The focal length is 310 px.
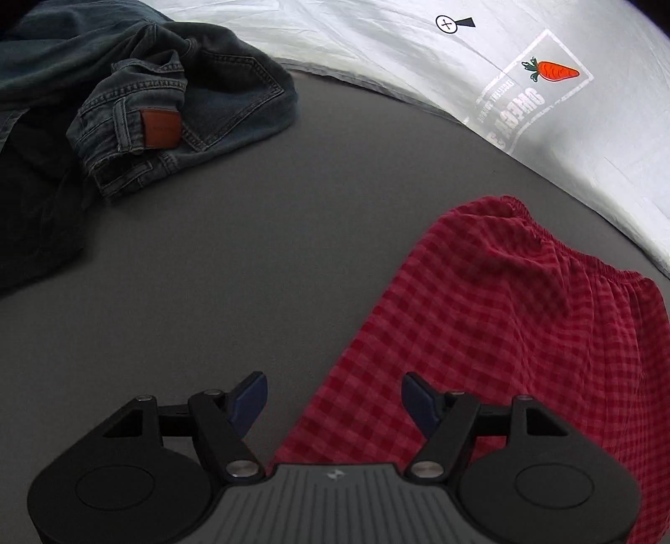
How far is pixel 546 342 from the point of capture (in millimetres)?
242

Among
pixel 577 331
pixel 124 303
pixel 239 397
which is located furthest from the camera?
pixel 577 331

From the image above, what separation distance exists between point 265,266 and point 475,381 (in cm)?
18.3

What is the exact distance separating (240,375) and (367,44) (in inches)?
17.24

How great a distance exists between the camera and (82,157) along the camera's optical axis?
18.5 centimetres

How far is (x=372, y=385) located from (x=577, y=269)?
0.904 ft

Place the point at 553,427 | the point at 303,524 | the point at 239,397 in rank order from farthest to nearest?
the point at 239,397, the point at 553,427, the point at 303,524

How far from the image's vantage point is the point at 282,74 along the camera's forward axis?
0.294 metres

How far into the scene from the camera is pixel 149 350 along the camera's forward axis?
0.195m

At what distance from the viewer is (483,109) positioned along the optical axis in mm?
337

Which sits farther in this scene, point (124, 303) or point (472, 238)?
point (472, 238)

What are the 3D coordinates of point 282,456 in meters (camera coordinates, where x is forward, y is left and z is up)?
(0.174, 0.031, -0.091)

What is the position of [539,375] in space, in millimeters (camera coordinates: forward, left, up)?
(227, -181, -61)

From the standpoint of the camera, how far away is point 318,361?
0.699ft

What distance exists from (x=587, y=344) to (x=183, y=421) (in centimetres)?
33.1

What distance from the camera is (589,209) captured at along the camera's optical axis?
373 millimetres

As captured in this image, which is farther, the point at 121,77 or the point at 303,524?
the point at 121,77

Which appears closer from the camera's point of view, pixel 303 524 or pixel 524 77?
pixel 303 524

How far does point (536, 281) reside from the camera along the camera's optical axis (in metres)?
0.243

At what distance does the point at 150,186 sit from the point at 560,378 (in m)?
0.430

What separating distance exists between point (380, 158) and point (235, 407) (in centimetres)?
30.5

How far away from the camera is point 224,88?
0.944 feet

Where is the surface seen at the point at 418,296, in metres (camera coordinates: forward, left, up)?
(0.236, -0.066, 0.008)
